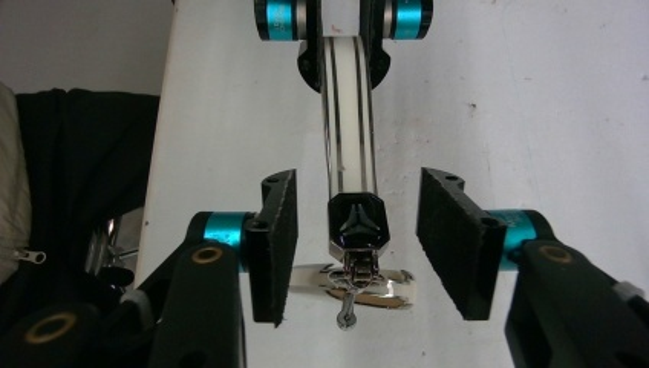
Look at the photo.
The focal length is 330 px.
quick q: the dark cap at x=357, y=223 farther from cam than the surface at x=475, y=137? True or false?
false

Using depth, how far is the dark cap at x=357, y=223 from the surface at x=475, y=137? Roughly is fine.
8 inches

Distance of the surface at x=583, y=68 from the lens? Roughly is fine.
11 inches

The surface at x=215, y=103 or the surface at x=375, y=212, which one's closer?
the surface at x=375, y=212

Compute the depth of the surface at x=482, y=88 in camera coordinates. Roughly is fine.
11 inches

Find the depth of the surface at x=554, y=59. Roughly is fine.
11 inches

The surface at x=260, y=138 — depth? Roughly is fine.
10 inches

